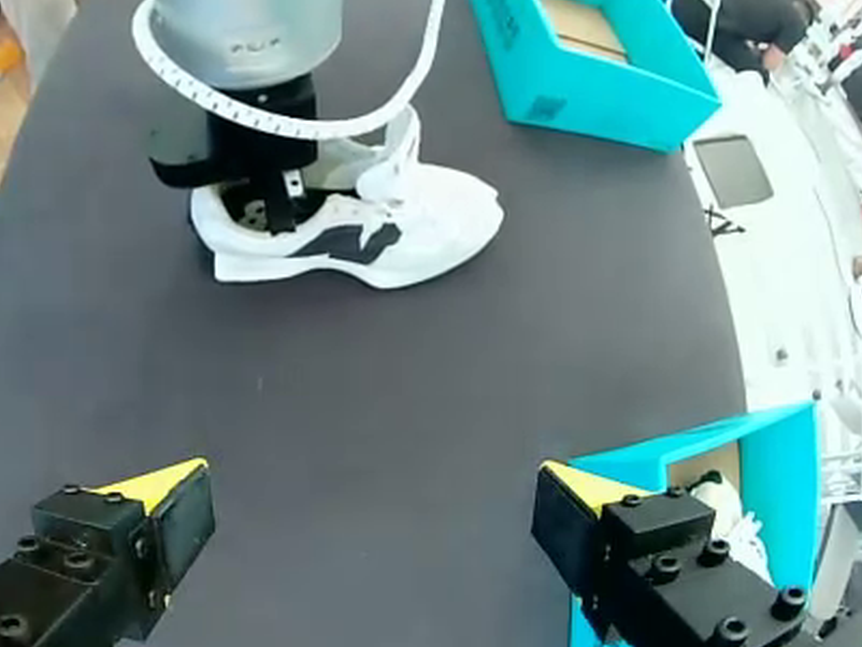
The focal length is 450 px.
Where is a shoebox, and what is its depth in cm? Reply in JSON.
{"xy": [590, 56], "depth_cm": 40.3}
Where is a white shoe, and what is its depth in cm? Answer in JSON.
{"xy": [413, 222], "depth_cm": 38.5}
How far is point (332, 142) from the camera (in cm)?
36.3
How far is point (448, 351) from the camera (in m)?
0.427
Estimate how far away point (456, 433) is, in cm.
40.6
